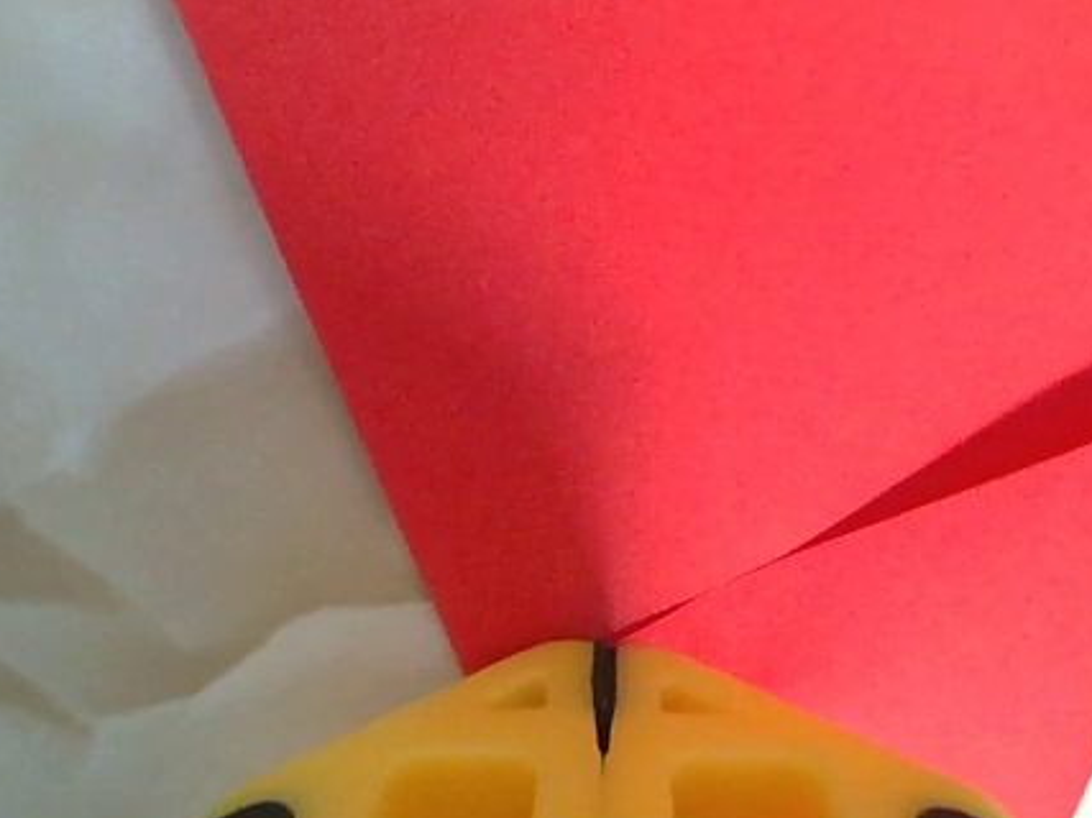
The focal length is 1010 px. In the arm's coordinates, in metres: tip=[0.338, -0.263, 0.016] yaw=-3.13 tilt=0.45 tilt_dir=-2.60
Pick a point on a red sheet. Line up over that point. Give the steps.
Red sheet: pixel (730, 95)
Where the gripper would land: (597, 688)
Error right in the picture ≈ 0.011 m
Error up in the picture ≈ 0.055 m
Picture right, in the arm's axes = (cos(yaw), sin(yaw)) = (cos(-3.13), sin(-3.13)) = (-1.000, -0.012)
Picture up, in the arm's axes = (-sin(yaw), cos(yaw)) = (0.012, -1.000)
Move = error right × picture right + error up × picture up = 0.011 × (-1.000, -0.012) + 0.055 × (0.012, -1.000) = (-0.010, -0.055) m
Goal = tip + move = (0.338, -0.263) + (-0.010, -0.055) = (0.328, -0.318) m
Distance to move = √((-0.010)² + (-0.055)²) = 0.056 m
Lined up before moving (within 0.02 m)? 0.056 ≥ 0.02, so no
